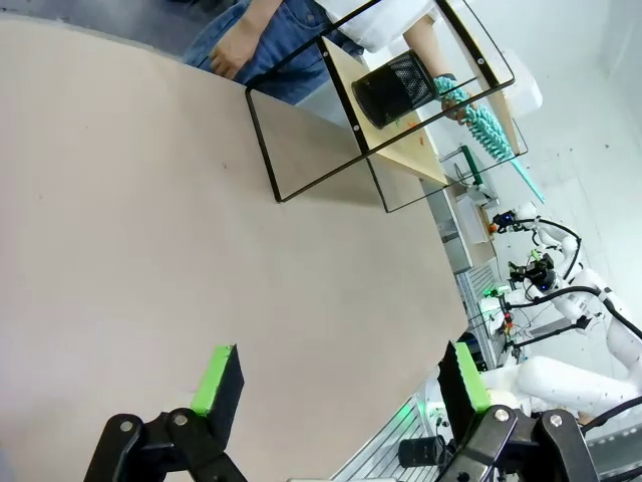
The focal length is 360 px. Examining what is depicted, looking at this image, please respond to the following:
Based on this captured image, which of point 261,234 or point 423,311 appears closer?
point 261,234

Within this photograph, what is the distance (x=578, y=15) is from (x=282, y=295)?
10.658ft

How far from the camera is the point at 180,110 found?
17.76 inches

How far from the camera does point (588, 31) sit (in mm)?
2063

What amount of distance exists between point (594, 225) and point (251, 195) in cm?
334.0

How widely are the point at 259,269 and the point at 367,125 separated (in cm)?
24.2

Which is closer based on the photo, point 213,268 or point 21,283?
point 21,283

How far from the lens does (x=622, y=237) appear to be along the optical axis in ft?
8.136

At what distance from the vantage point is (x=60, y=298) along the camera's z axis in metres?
0.248

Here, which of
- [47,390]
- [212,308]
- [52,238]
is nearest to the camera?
[47,390]

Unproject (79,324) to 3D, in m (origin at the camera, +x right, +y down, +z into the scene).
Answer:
(-0.212, 0.055, 0.255)

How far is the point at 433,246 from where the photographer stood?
3.911 feet

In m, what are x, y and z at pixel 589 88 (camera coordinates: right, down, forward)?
(2.433, -1.593, 2.480)

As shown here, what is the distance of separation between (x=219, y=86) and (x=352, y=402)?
55.5 centimetres

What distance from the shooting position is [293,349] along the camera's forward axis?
1.531ft

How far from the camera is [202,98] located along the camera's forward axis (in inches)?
19.69

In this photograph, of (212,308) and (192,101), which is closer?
(212,308)

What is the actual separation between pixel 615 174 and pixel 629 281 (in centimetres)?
99.1

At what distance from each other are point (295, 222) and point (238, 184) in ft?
0.401

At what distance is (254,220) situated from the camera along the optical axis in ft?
1.652

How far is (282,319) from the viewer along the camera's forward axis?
18.59 inches

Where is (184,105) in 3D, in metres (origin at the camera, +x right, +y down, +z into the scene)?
(-0.208, -0.221, 0.462)

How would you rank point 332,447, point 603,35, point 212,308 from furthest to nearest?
point 603,35
point 332,447
point 212,308
